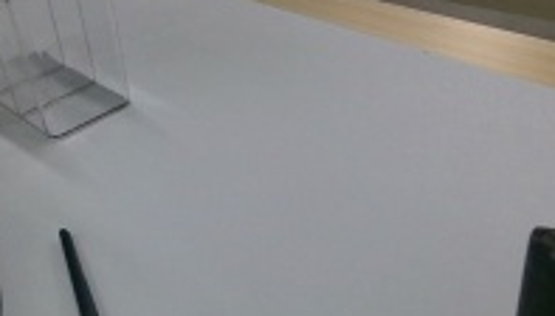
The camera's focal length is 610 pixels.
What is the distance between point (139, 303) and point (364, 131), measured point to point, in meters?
about 0.161 m
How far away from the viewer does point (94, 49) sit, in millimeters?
about 347 mm
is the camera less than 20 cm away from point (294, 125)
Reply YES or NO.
NO
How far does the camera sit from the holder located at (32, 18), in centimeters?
about 31.3 cm
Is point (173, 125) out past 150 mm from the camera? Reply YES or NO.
YES
